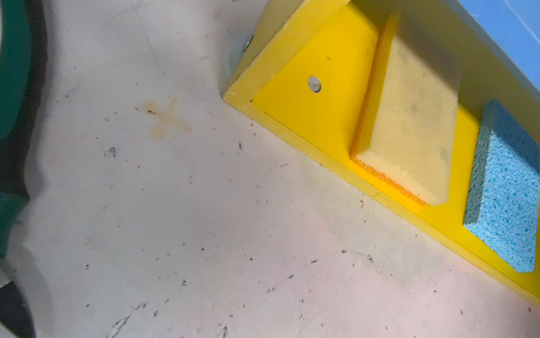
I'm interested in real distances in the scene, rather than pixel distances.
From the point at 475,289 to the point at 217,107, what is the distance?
0.757 feet

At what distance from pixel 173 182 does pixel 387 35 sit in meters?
0.169

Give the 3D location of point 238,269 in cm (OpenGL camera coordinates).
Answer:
(-1.4, -4.8, -20.8)

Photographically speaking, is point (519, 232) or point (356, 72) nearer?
point (356, 72)

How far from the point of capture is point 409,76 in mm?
253

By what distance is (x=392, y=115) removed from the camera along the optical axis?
23.6cm

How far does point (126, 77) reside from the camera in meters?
0.208

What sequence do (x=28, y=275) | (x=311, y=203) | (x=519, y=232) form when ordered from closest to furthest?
(x=28, y=275), (x=311, y=203), (x=519, y=232)

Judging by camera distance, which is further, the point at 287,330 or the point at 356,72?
the point at 356,72

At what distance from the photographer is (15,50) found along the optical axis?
0.175 m

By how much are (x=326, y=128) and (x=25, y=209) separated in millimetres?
147

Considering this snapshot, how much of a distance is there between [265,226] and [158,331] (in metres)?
0.068

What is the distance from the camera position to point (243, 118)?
9.04 inches

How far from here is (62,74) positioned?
19.6cm

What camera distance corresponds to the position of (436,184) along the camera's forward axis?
0.789 feet

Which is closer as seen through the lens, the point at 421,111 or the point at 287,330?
the point at 287,330

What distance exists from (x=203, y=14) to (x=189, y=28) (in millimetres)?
13

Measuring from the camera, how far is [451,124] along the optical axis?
26.3 centimetres

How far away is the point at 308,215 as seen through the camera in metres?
0.233

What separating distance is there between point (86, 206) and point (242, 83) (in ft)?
0.281

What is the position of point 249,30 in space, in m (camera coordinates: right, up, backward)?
(-0.010, 0.078, -0.246)

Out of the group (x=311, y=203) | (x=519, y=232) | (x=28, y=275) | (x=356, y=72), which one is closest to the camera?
(x=28, y=275)

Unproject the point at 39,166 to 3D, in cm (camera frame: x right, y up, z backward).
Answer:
(-9.1, 0.1, -18.4)
